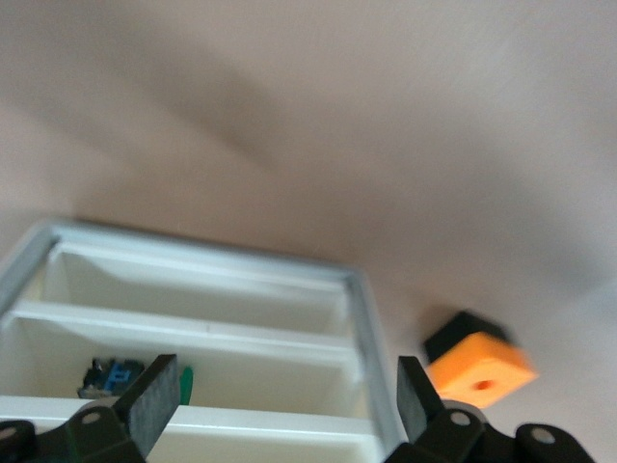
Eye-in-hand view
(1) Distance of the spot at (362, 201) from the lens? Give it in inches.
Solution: 12.7
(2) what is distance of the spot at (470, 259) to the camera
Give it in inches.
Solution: 14.6
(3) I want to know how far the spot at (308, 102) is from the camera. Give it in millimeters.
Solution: 268
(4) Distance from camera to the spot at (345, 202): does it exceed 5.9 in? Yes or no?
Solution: yes
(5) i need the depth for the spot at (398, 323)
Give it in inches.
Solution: 16.8
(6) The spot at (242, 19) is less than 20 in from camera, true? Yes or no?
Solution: yes
